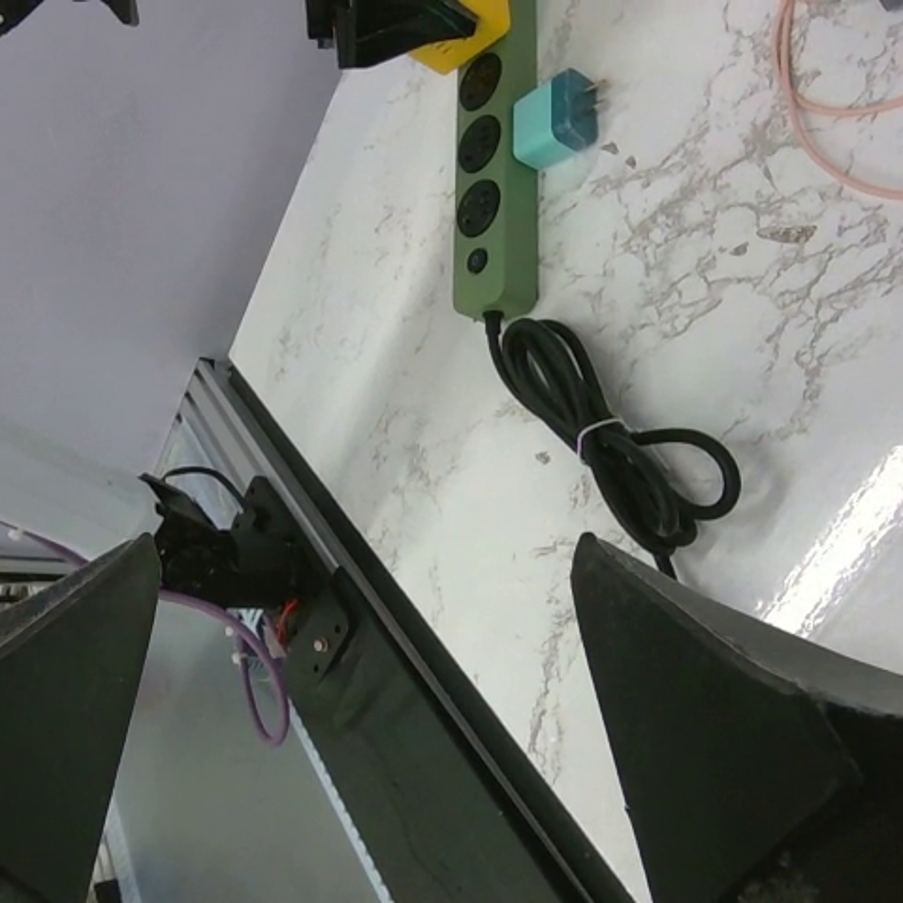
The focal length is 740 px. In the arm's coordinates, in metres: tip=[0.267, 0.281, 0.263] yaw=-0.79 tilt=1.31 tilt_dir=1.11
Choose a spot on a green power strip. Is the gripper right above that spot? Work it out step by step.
Green power strip: at (495, 277)
Going straight down, the gripper lands at: (832, 607)
Error right in the image ≈ -0.140 m
Error up in the image ≈ 0.203 m
Image right, in the arm's axes = (cos(yaw), sin(yaw)) = (cos(-0.79), sin(-0.79)) = (0.704, -0.710)
Image up, in the arm's axes = (-sin(yaw), cos(yaw)) = (0.710, 0.704)
Move = error right * image right + error up * image up = -0.140 * (0.704, -0.710) + 0.203 * (0.710, 0.704) = (0.046, 0.242) m
New position = tip + move = (0.267, 0.281) + (0.046, 0.242) = (0.313, 0.523) m
Distance to move = sqrt(0.046^2 + 0.242^2) = 0.246 m
Lined up (within 0.02 m)? 0.246 >= 0.02, so no
